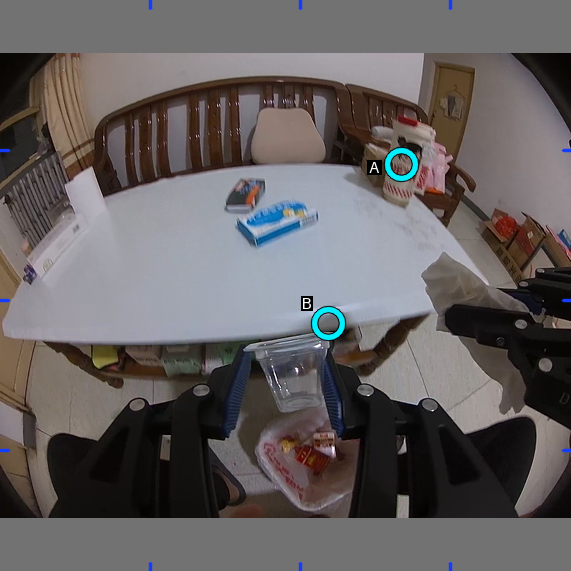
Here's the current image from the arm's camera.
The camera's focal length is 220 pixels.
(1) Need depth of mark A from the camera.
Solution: About 32.2 cm
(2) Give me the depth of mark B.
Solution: About 23.2 cm
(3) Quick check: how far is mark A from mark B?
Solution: About 34.3 cm
